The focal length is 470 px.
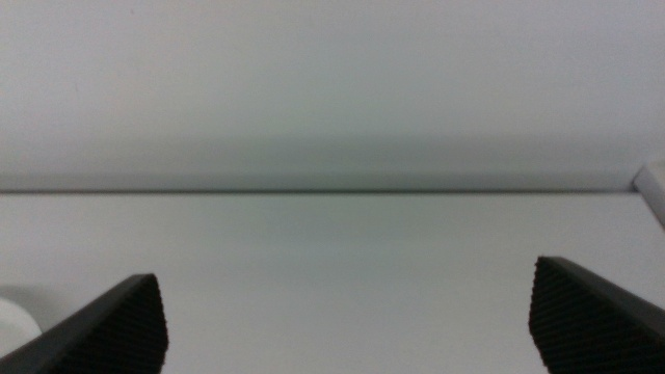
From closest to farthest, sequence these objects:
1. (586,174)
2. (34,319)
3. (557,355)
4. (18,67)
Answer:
(557,355) < (34,319) < (18,67) < (586,174)

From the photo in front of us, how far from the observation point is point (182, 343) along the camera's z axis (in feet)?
1.448

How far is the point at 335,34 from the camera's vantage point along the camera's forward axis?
0.494 metres

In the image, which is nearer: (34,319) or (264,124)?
(34,319)

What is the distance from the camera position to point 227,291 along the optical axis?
1.584ft

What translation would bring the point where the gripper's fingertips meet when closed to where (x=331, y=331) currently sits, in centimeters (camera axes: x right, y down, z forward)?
(-0.1, 10.6, 33.6)

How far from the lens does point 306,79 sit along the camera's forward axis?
532mm

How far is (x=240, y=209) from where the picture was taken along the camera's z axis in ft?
1.849

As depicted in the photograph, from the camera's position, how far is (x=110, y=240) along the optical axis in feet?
1.723

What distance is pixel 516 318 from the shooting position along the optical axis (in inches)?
18.45

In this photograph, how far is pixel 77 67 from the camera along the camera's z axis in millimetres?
507

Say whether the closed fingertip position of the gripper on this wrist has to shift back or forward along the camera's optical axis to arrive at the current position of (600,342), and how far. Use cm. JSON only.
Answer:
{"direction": "back", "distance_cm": 2.7}

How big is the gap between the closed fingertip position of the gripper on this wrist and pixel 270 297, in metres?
0.375

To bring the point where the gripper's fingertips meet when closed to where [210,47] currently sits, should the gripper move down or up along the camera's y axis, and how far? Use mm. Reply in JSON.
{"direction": "up", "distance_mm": 182}

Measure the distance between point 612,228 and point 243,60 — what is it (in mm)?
465

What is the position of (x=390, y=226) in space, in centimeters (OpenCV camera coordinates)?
(7.5, 4.4, 54.7)

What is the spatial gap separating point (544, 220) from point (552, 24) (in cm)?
22.1

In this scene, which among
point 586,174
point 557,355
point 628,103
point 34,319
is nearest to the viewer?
point 557,355

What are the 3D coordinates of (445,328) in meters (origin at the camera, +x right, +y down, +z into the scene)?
(0.116, 0.136, 0.458)

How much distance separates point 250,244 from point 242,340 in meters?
0.114

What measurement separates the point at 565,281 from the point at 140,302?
95 millimetres

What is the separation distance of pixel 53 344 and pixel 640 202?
0.664 meters

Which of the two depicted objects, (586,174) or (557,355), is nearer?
(557,355)

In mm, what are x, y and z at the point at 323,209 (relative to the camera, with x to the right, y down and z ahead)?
(-2, 24, 563)

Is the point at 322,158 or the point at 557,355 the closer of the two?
the point at 557,355

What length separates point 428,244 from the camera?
0.531m

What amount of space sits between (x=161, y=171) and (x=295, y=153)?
0.588 ft
